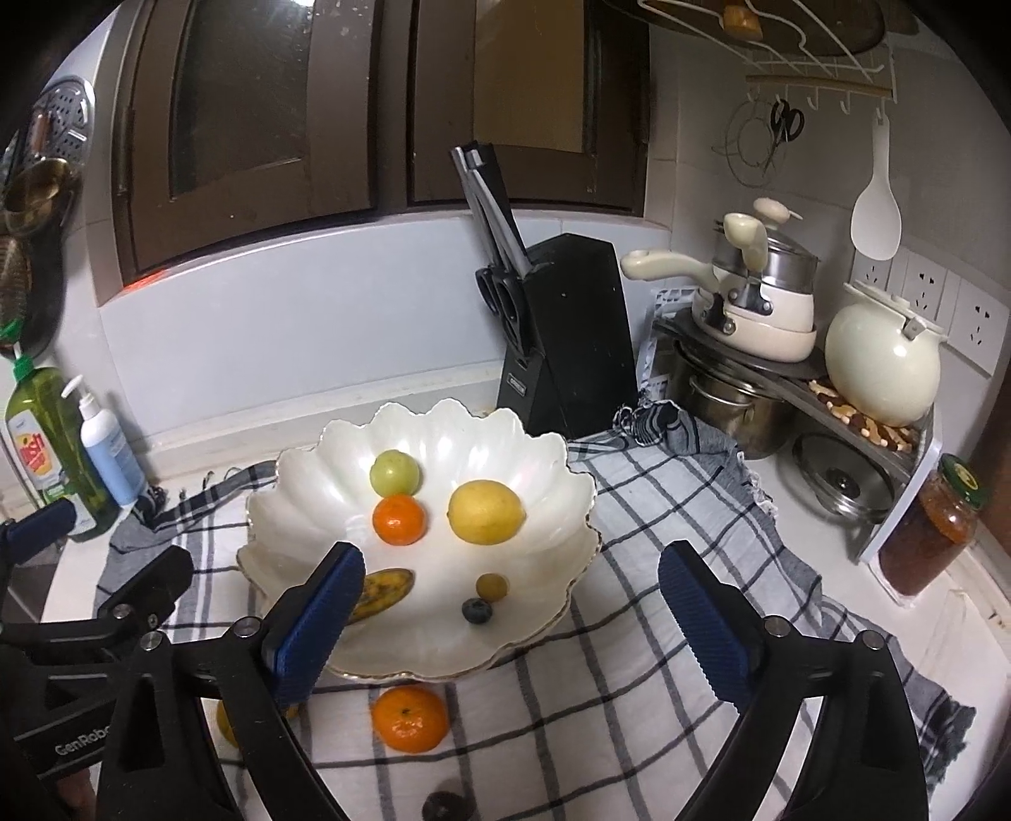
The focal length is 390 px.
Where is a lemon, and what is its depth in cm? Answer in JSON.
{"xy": [486, 511], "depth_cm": 29.8}
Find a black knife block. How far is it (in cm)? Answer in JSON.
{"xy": [577, 374], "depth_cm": 41.1}
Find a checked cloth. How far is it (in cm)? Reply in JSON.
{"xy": [601, 719], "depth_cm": 20.7}
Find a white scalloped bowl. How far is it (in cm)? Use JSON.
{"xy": [321, 500], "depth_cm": 33.8}
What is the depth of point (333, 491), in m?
0.35
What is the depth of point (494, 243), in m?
0.36
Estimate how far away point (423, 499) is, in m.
0.37
